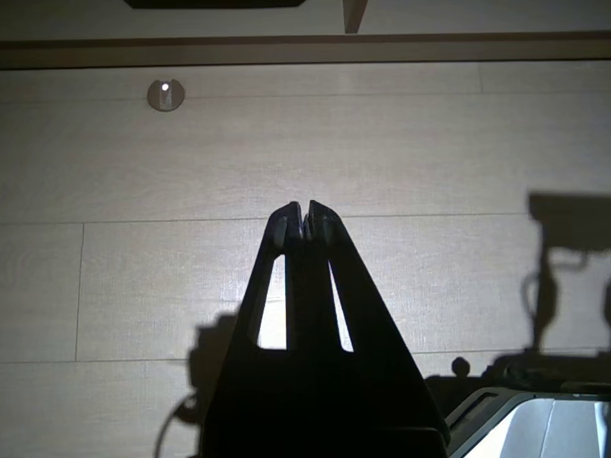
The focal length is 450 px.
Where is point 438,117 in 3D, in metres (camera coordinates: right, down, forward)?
(0.202, -0.171, 0.717)

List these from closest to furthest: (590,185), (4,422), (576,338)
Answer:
(4,422)
(576,338)
(590,185)

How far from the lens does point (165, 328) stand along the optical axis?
2.013ft

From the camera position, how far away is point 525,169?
713 mm

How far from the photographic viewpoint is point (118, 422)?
58.3 cm

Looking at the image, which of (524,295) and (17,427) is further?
(524,295)

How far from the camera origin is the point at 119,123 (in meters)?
0.67

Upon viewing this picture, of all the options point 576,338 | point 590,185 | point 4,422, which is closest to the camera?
point 4,422

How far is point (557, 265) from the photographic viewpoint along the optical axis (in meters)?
0.69

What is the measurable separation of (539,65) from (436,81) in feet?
0.56

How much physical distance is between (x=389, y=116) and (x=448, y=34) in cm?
13.6

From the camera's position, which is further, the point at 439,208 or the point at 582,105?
the point at 582,105

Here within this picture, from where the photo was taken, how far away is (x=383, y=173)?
690mm

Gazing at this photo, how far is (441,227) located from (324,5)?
362mm

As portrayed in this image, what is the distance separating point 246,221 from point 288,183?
0.08 metres

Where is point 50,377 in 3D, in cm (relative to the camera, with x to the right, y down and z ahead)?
(-35.2, 20.5, 58.6)

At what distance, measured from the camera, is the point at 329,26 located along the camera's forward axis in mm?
647

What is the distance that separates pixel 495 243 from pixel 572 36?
1.056 feet

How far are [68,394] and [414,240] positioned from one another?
533mm

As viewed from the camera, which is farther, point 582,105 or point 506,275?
point 582,105

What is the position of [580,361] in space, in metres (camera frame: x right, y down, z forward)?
(0.381, 0.185, 0.659)

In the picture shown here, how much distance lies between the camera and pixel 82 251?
2.050ft

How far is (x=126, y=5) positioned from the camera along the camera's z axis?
0.63 meters
